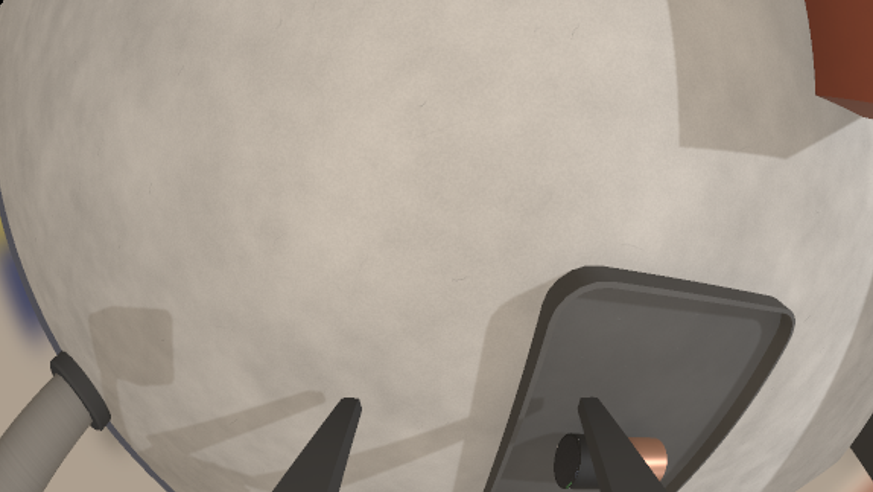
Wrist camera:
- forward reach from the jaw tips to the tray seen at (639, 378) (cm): 1
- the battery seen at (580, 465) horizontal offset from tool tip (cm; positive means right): +5
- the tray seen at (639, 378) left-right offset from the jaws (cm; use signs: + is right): +7
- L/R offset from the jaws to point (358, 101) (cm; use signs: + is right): -3
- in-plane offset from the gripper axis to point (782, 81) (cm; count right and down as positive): [+12, -13]
